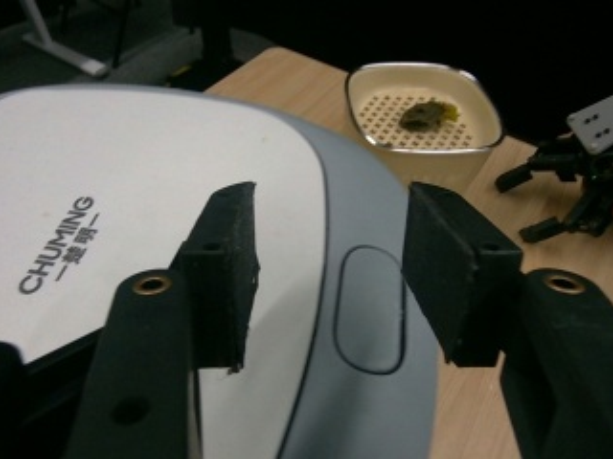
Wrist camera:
Q1. how wide would u say the oval lid button is
A1. About 2.1 cm.

Q2. How far off is the oval lid button from whoever took this picture?
A2. About 12.2 cm.

